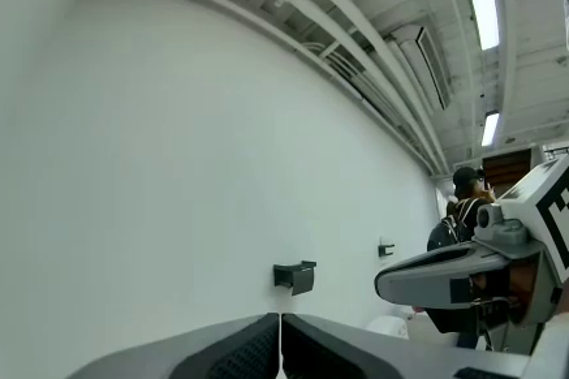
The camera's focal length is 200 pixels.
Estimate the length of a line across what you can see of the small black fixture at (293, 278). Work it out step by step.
Real span ≈ 17.5 cm
Edge pixels: (274, 278), (314, 278)
Apparent span = 314 - 274 = 40 px
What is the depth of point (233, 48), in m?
0.833
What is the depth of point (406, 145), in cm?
244.4
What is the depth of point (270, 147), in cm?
90.8
